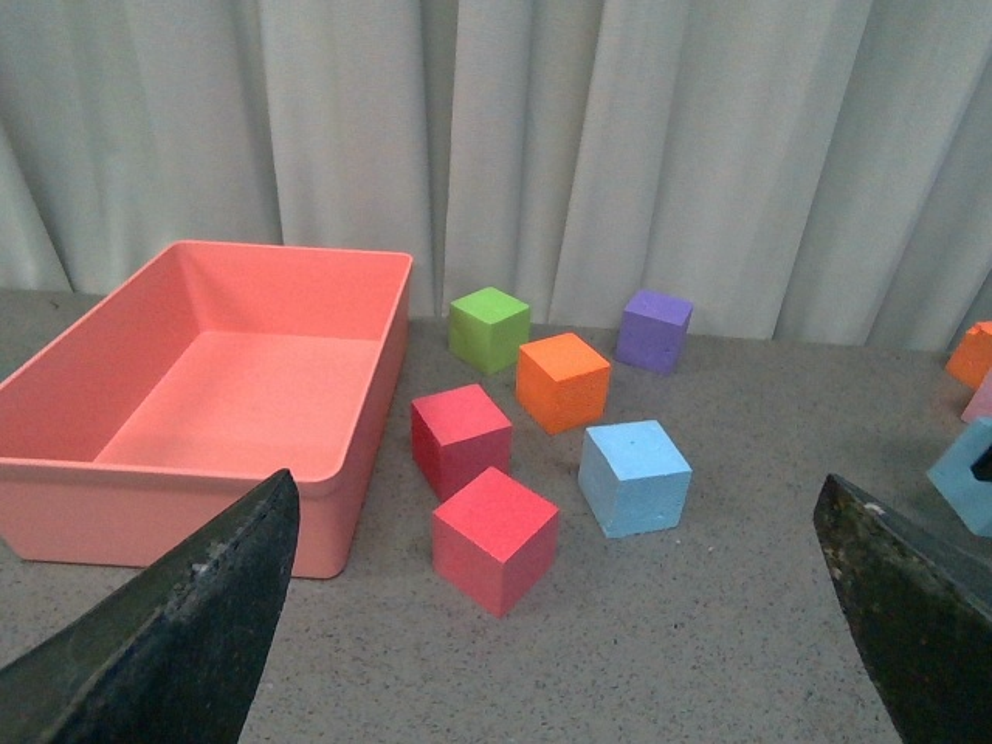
Taken left-right from the claw, the blue block at pixel (x=636, y=473) is located 0.09 meters to the right.
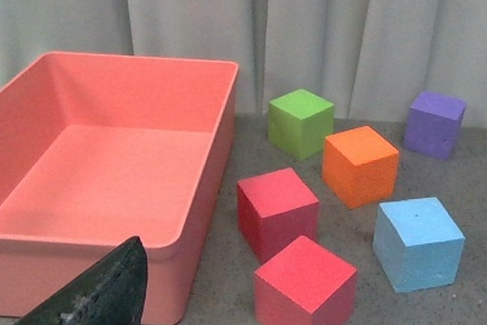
Taken left-right from the claw, the blue block at pixel (x=417, y=236) is located 0.09 meters to the right.
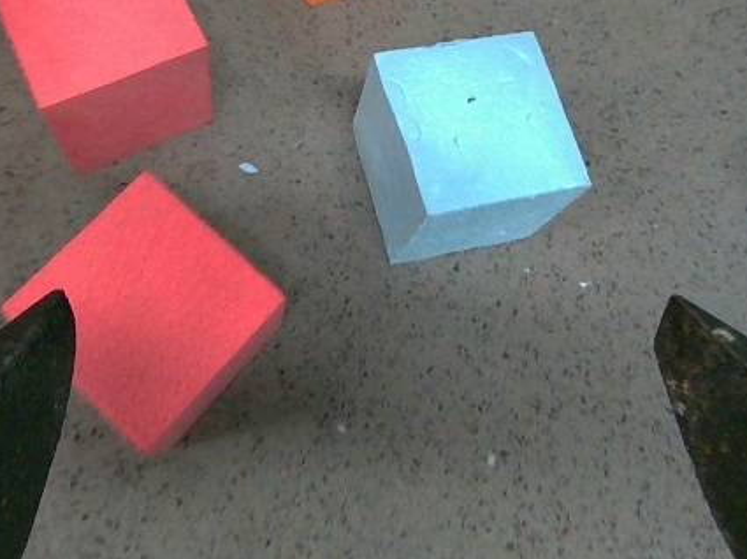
Taken left-right from the claw, the blue block at pixel (x=468, y=152) is located 0.05 meters to the right.
